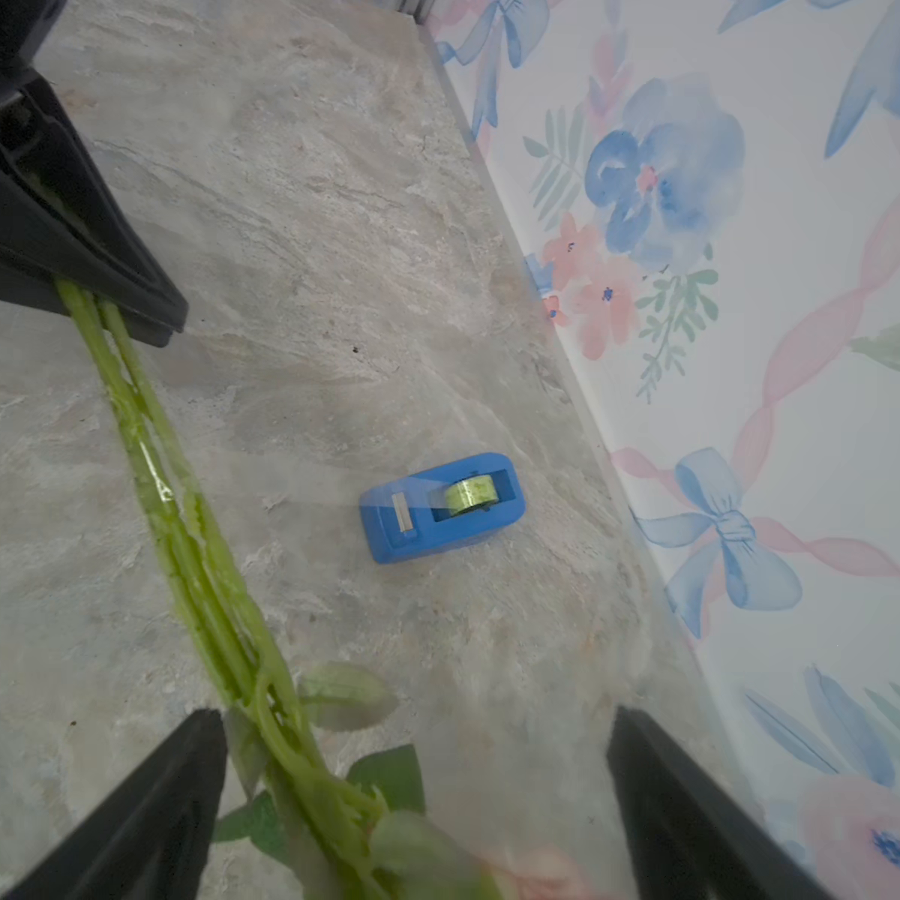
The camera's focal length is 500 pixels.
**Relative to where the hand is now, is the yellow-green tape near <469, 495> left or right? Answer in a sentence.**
The yellow-green tape near <469, 495> is positioned to the gripper's right.

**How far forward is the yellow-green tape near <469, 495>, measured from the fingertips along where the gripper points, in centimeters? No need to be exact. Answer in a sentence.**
In the pointing direction, the distance still to close between the jaws and the yellow-green tape near <469, 495> is 25 centimetres.

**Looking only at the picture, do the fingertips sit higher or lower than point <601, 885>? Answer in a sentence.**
In the picture, the fingertips appear higher than point <601, 885>.

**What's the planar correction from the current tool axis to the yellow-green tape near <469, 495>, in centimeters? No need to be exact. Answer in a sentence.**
To center the yellow-green tape near <469, 495> on the tool axis, the gripper moves 3 centimetres to the right and 10 centimetres down.

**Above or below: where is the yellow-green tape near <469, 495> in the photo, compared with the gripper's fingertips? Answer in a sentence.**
The yellow-green tape near <469, 495> appears above the gripper's fingertips in the photo.

